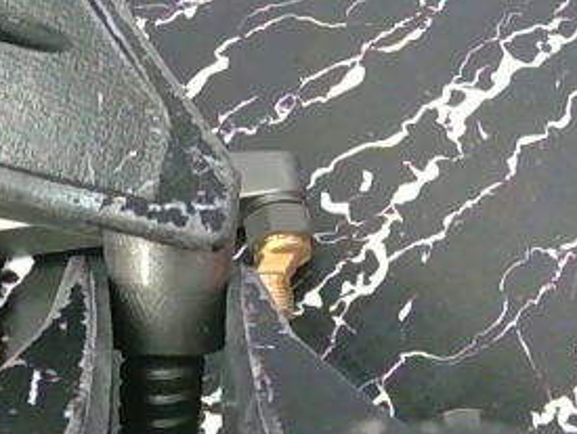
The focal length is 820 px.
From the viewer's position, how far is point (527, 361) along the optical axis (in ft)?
1.140

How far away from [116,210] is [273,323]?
0.088 ft

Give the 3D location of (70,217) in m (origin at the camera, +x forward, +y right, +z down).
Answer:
(0.112, -0.031, 0.000)

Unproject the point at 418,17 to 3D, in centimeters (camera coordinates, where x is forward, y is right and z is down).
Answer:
(45.5, 7.0, -10.9)

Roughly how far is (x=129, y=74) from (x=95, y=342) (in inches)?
1.52

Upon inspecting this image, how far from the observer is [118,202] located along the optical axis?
0.113 m

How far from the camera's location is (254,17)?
46.3 centimetres

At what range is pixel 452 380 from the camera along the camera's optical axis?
344 mm

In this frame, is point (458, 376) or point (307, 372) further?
point (458, 376)

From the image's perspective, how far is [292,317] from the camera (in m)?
0.361

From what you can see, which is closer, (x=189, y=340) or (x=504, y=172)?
(x=189, y=340)

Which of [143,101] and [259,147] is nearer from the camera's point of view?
[143,101]

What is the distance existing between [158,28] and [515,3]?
197 mm

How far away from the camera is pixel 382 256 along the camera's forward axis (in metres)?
0.376

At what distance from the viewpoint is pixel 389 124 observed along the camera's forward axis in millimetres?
417

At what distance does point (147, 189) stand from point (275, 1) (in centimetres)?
37.5

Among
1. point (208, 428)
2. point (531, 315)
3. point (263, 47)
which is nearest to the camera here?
point (208, 428)

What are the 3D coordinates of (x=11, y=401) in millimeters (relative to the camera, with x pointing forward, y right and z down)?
(85, -29, 19)

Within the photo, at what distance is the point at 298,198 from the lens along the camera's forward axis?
1.196 feet

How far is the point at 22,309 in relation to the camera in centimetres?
36.9

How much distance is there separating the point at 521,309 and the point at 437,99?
0.390ft

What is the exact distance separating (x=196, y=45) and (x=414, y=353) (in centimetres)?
21.1

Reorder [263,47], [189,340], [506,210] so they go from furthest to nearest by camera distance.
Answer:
1. [263,47]
2. [506,210]
3. [189,340]
